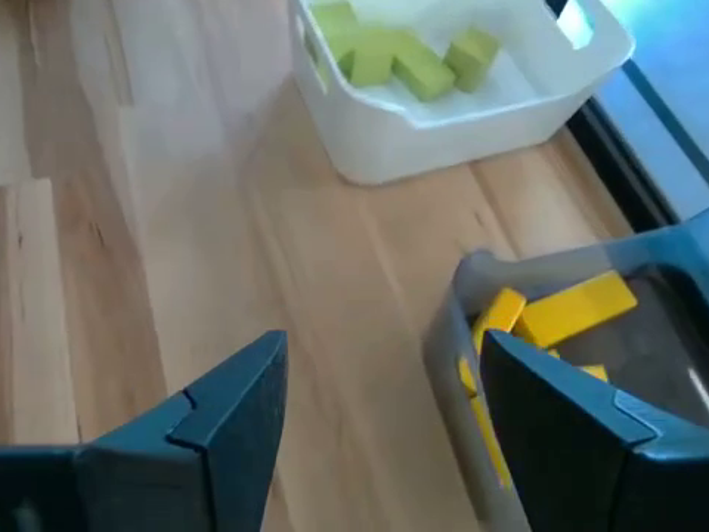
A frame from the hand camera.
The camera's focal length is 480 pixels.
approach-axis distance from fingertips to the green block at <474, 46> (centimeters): 29.0
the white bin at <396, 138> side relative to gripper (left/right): right
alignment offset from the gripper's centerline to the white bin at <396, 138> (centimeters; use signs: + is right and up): (1.9, 2.8)
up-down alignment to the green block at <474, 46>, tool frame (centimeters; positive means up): 8.5
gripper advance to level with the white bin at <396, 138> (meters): 0.191
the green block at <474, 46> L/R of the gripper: right
